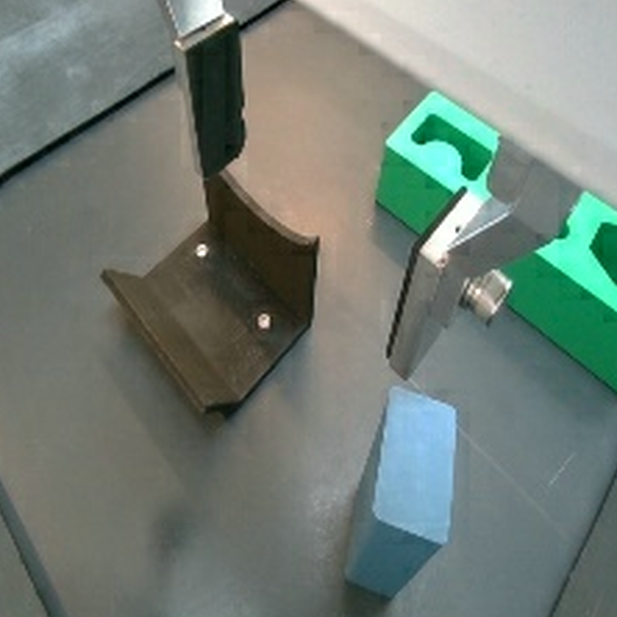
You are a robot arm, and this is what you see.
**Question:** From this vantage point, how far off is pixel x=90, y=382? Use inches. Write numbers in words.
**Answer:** twelve inches

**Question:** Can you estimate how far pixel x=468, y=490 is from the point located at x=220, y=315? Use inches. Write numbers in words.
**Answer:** eight inches

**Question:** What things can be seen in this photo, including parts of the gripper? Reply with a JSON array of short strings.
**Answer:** ["gripper fingers", "dark brown bracket-like holder", "blue block", "green block with cut-out holes", "grey table surface"]

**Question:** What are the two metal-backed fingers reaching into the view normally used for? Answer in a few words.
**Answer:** Gripping and picking up objects

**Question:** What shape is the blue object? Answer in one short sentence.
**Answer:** It is a rectangular block.

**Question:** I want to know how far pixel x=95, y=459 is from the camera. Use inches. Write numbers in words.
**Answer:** eleven inches

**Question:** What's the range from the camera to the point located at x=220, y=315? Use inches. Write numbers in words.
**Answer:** thirteen inches

